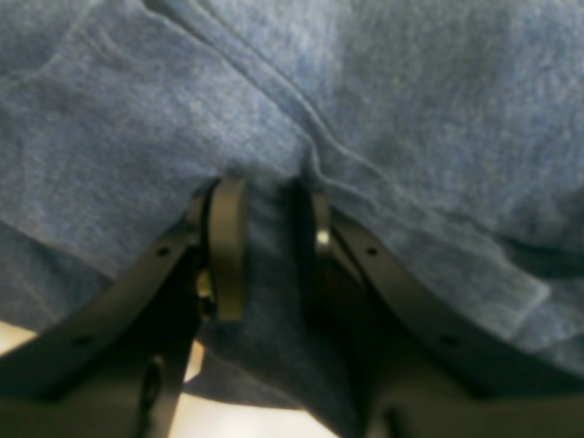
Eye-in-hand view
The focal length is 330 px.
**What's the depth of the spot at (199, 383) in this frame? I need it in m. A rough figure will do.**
0.11 meters.

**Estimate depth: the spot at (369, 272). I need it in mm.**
75 millimeters.

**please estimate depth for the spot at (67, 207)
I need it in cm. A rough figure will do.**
11 centimeters.

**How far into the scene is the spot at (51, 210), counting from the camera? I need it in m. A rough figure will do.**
0.11 meters.

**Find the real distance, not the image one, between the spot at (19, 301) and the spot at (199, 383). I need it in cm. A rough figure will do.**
8 centimeters.

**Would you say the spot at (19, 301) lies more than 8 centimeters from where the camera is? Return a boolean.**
True

